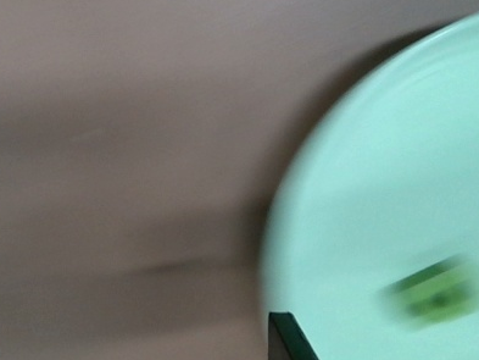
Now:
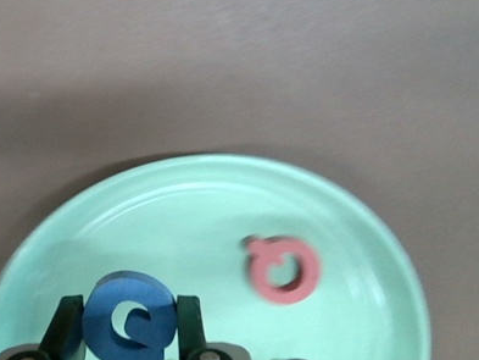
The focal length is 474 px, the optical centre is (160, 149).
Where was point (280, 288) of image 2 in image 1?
out of view
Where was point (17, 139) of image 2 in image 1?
[267, 27]
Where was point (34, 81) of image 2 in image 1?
out of view
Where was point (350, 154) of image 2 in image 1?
out of view
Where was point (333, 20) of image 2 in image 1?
out of view
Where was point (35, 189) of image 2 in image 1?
[287, 83]
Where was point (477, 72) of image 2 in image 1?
out of view
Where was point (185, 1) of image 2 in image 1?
out of view
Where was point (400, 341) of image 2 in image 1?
out of view
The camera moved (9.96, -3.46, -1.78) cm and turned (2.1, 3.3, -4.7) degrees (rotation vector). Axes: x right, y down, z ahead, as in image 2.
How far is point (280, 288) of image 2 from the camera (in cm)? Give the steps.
Same point in image 1: out of view, so can't triangulate
Depth by eye ≈ 22.0 cm
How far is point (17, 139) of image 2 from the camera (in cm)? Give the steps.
Same point in image 1: (267, 27)
Lens distortion: small
Without the rotation = (267, 27) rotated by (-2.1, -3.3, 4.7) degrees = (247, 55)
Disparity in x = 247 - 17 = 230 px
Pixels from centre = 247 - 160 = 87 px
Depth = (focal length * move right - pixels from centre * move ahead) / disparity = (474 * 9.96 - 87 * (-1.78)) / 230 = (4721.04 - (-154.86)) / 230 = 4875.9 / 230 = 21.2 cm
